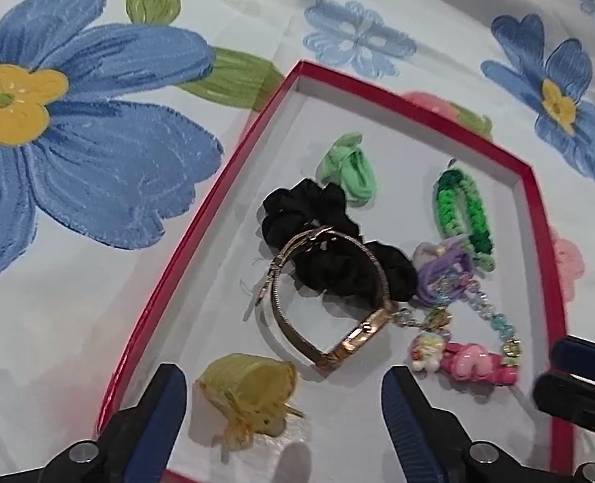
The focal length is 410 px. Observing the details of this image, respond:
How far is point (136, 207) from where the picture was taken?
18.8 cm

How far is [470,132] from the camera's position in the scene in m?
0.30

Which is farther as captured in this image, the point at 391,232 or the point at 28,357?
the point at 391,232

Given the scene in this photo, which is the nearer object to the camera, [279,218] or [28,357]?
[28,357]

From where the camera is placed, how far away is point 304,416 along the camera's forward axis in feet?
0.53

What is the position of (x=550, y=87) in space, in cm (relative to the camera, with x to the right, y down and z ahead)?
(34.6, -21.7, 45.1)

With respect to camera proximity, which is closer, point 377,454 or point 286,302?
point 377,454

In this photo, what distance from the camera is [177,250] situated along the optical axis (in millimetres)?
164

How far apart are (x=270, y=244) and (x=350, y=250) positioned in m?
0.04

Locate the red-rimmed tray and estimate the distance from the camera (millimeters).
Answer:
[198,239], 182 millimeters

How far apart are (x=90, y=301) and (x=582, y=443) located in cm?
29.5

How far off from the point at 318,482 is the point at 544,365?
155 millimetres

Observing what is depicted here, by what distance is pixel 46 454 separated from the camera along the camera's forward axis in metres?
0.11

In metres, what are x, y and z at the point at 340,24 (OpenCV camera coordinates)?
(0.042, -0.211, 0.353)

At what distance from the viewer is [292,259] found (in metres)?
0.20

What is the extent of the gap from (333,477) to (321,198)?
141 mm

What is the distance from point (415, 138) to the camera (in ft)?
1.02

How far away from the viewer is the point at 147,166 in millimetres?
204
